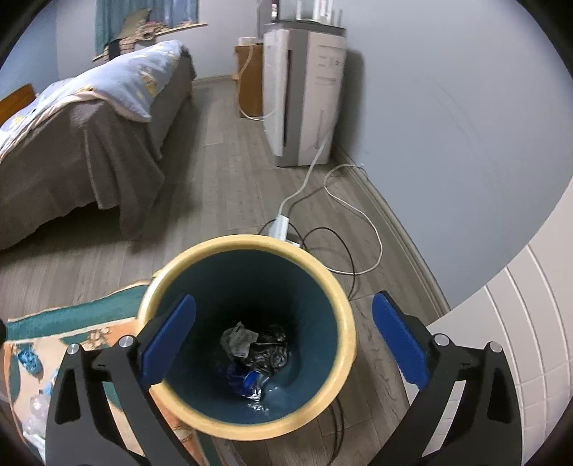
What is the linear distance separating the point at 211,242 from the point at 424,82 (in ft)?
1.939

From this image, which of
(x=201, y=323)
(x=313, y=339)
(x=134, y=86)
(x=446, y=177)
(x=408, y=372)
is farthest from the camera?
(x=134, y=86)

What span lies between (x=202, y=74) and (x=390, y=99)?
2.743 m

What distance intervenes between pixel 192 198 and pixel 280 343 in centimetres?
58.4

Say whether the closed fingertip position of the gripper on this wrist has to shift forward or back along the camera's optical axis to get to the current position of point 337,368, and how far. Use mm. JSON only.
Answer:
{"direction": "forward", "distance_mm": 68}

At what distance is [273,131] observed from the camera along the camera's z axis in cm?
85.9

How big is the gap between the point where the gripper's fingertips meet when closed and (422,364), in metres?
0.088

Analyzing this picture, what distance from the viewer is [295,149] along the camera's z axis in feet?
2.736

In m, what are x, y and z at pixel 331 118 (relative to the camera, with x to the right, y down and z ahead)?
(0.184, -0.447, 0.752)

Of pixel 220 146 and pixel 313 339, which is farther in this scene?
pixel 220 146

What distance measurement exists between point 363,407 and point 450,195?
1.689ft

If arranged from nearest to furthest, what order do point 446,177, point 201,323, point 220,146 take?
point 201,323
point 446,177
point 220,146

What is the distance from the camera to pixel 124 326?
222mm

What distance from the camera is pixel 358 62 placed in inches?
22.61

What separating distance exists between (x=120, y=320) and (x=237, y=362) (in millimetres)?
247

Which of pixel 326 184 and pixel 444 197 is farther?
pixel 326 184

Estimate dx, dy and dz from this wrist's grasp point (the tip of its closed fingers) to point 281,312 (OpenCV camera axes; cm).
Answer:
(-0.6, 11.1, 27.1)

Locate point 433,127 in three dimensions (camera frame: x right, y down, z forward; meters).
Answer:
(0.359, -0.256, 0.390)

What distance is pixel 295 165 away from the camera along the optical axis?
0.891 metres

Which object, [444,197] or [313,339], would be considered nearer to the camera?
[313,339]

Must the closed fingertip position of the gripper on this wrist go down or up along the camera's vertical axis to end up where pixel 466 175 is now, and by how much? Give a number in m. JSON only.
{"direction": "up", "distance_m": 0.162}

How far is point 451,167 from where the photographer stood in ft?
1.227

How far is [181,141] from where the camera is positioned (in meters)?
1.050

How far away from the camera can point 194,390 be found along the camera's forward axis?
0.777 ft

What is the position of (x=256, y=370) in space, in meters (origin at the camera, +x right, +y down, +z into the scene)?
(-0.054, 0.269, 0.375)

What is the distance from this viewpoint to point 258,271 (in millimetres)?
329

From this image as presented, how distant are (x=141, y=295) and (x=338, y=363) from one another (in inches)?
10.79
